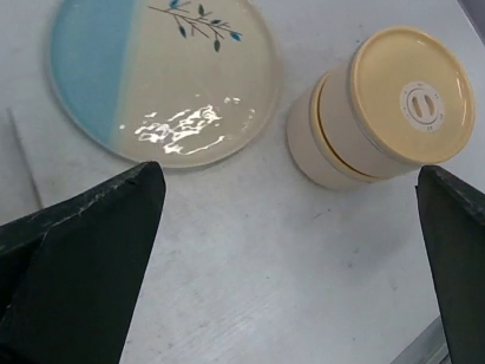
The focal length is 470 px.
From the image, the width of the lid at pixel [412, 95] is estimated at 0.11 m.
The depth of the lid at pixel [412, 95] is 0.37 m.
